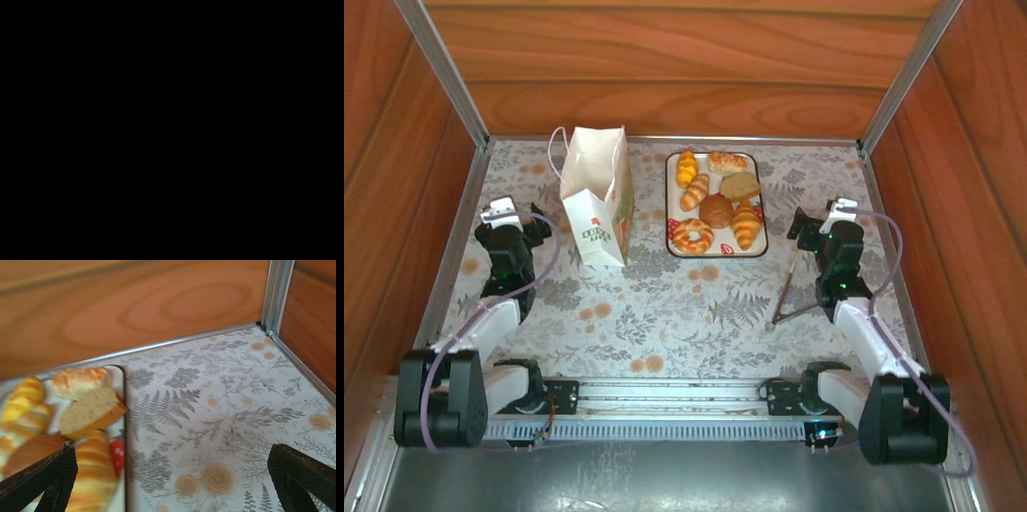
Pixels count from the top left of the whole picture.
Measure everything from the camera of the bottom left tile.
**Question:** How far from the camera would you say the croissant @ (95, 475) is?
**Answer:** 24.5 cm

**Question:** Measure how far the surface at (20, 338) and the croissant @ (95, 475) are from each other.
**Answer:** 42.5 cm

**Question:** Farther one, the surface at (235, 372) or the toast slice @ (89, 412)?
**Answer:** the surface at (235, 372)

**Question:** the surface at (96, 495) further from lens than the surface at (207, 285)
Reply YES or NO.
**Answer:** NO

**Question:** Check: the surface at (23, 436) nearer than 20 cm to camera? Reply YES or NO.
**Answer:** NO

